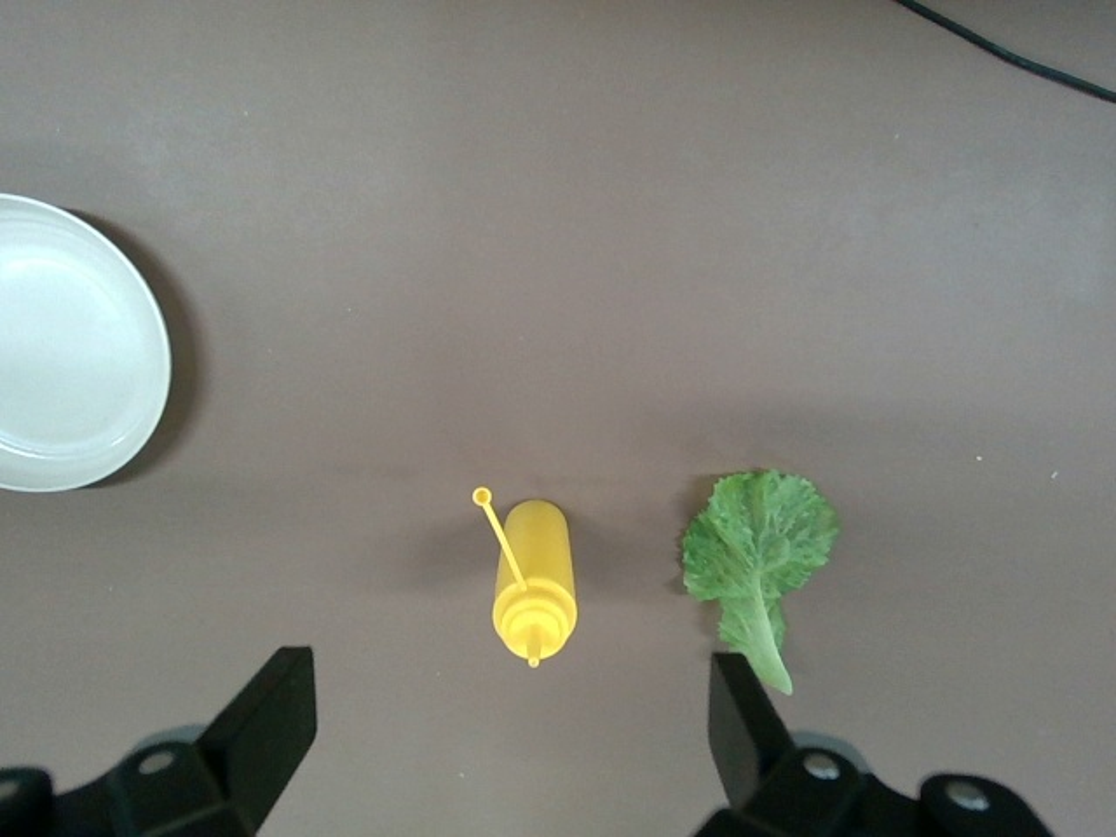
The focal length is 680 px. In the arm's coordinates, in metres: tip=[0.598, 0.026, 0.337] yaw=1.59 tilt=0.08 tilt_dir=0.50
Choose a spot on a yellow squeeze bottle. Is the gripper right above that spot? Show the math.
Yellow squeeze bottle: at (536, 605)
Where the gripper would land: (526, 418)
Error right in the image ≈ 0.005 m
Error up in the image ≈ -0.077 m
Image right, in the arm's axes = (cos(yaw), sin(yaw)) = (cos(1.59), sin(1.59)) = (-0.019, 1.000)
Image up, in the arm's axes = (-sin(yaw), cos(yaw)) = (-1.000, -0.019)
Move = error right × image right + error up × image up = 0.005 × (-0.019, 1.000) + (-0.077) × (-1.000, -0.019) = (0.077, 0.006) m
New position = tip + move = (0.598, 0.026) + (0.077, 0.006) = (0.675, 0.032) m
Distance to move = √(0.077² + 0.006²) = 0.077 m
Lined up (within 0.02 m)? 0.077 ≥ 0.02, so no
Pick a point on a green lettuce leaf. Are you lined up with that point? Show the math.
Green lettuce leaf: at (764, 530)
Where the gripper would land: (526, 418)
Error right in the image ≈ 0.175 m
Error up in the image ≈ -0.087 m
Image right, in the arm's axes = (cos(yaw), sin(yaw)) = (cos(1.59), sin(1.59)) = (-0.019, 1.000)
Image up, in the arm's axes = (-sin(yaw), cos(yaw)) = (-1.000, -0.019)
Move = error right × image right + error up × image up = 0.175 × (-0.019, 1.000) + (-0.087) × (-1.000, -0.019) = (0.084, 0.177) m
New position = tip + move = (0.598, 0.026) + (0.084, 0.177) = (0.682, 0.203) m
Distance to move = √(0.084² + 0.177²) = 0.196 m
Lined up (within 0.02 m)? 0.196 ≥ 0.02, so no
